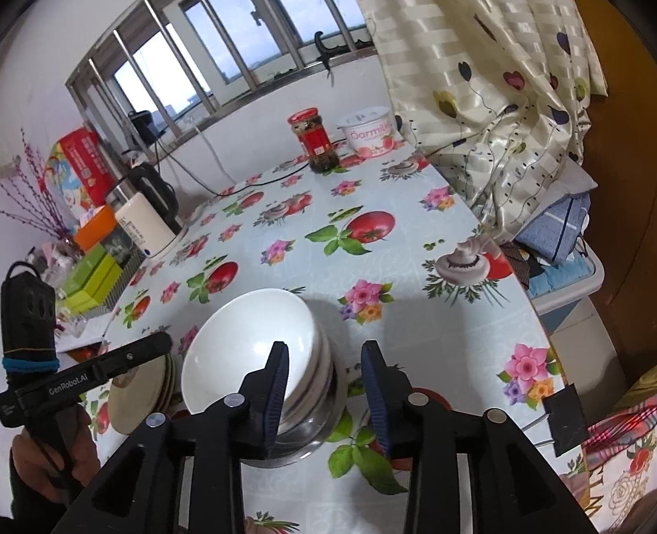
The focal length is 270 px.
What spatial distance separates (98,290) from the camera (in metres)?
0.542

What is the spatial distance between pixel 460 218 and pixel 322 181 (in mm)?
302

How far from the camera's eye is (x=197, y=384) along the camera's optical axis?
0.544 feet

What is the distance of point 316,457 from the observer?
17.4 centimetres

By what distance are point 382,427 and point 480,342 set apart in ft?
0.528

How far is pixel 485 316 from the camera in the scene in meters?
0.203

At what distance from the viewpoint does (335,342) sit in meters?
0.248

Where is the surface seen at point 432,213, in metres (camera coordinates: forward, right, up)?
(0.322, 0.134, 0.070)

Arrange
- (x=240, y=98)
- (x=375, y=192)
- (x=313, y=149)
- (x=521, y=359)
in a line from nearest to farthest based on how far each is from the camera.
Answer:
(x=521, y=359) → (x=375, y=192) → (x=313, y=149) → (x=240, y=98)

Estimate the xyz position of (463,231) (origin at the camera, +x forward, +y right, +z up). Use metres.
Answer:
(0.276, 0.155, 0.042)

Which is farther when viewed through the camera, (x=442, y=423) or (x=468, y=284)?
(x=468, y=284)

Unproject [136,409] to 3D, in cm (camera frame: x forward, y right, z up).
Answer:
(23.8, -24.6, -18.0)

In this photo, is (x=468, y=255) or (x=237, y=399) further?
(x=468, y=255)

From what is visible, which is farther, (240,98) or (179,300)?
(240,98)

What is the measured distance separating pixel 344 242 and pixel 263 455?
302mm

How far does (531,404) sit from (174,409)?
1.216ft

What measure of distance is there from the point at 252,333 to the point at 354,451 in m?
0.124

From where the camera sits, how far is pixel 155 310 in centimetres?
43.0

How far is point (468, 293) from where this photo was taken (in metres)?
0.226

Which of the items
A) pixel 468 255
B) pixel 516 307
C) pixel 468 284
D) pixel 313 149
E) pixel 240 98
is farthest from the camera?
pixel 240 98

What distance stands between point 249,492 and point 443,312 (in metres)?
0.241

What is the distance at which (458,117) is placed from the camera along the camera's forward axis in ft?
1.498

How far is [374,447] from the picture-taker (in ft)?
0.543
